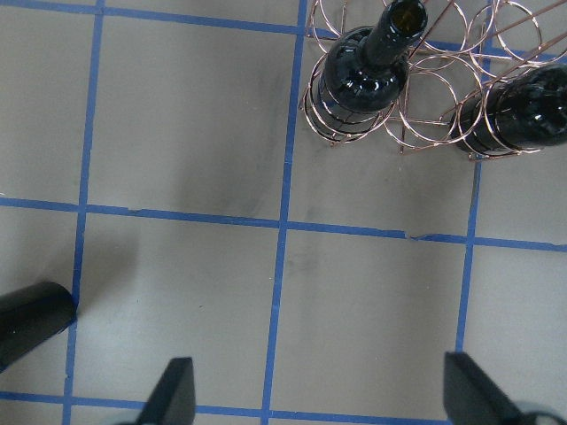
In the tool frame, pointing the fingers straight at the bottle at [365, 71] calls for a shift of 5.2 cm right and 15.7 cm up.
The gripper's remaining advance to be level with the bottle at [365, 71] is 18.7 cm.
